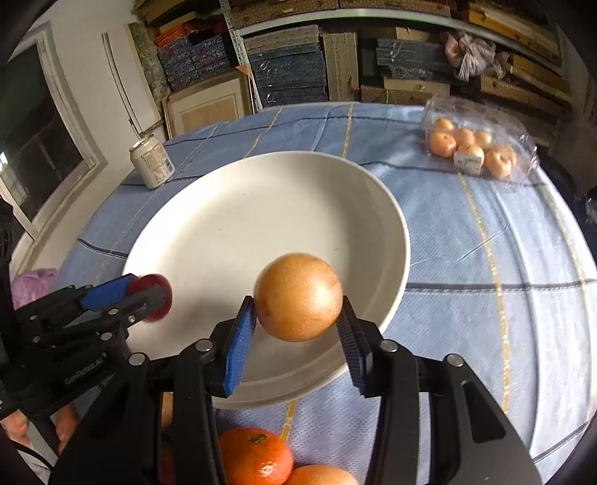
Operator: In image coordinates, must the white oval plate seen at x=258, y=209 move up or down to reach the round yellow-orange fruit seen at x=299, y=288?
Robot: down
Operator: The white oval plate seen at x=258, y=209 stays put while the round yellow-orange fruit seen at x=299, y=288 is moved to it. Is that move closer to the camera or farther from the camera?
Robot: farther
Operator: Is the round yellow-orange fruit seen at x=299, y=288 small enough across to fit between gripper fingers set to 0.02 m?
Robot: no
